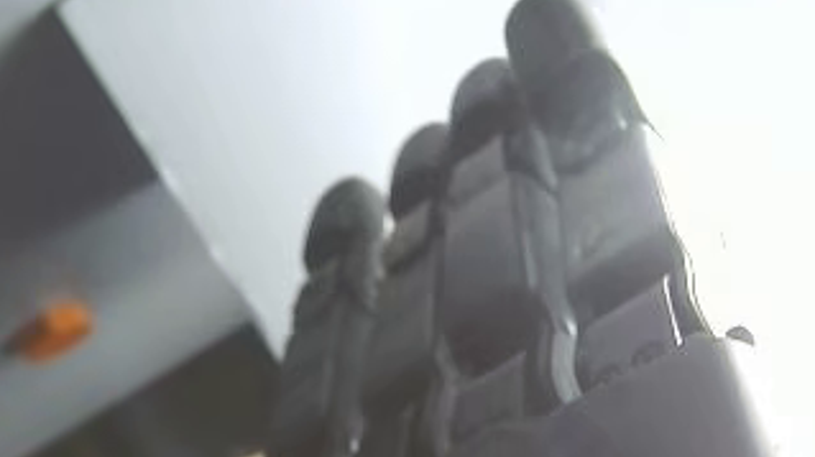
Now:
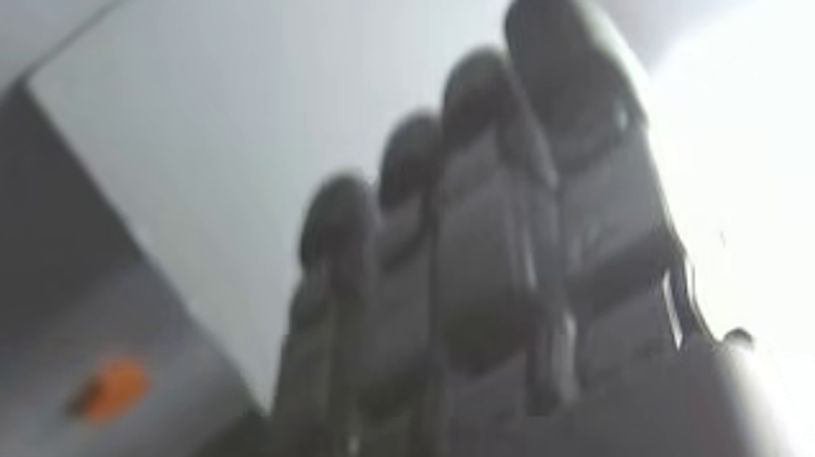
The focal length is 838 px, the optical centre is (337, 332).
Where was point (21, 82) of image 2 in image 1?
[54, 7]
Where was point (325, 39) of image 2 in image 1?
[367, 9]
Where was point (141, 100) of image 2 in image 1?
[178, 42]
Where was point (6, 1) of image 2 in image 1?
out of view
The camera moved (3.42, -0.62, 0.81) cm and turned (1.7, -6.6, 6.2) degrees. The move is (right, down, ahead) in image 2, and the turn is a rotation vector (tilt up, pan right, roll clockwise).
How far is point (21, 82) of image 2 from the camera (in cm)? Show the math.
In image 1: (54, 7)
Lens distortion: small
Without the rotation = (54, 7) rotated by (-1.7, 6.6, -6.2) degrees = (130, 71)
Disparity in x = 130 − 21 = 109 px
Pixels from centre = 130 − 337 = -207 px
Depth = (focal length × move right − pixels from centre × move ahead) ÷ disparity = (838 × 3.42 − (-207) × 0.81) ÷ 109 = (2865.96 − (-167.67)) ÷ 109 = 3033.63 ÷ 109 = 27.8 cm
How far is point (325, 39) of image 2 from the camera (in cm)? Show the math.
In image 1: (367, 9)
Lens distortion: small
Without the rotation = (367, 9) rotated by (-1.7, 6.6, -6.2) degrees = (430, 28)
Disparity in x = 430 − 325 = 105 px
Pixels from centre = 430 − 337 = 93 px
Depth = (focal length × move right − pixels from centre × move ahead) ÷ disparity = (838 × 3.42 − 93 × 0.81) ÷ 105 = (2865.96 − 75.33) ÷ 105 = 2790.63 ÷ 105 = 26.6 cm
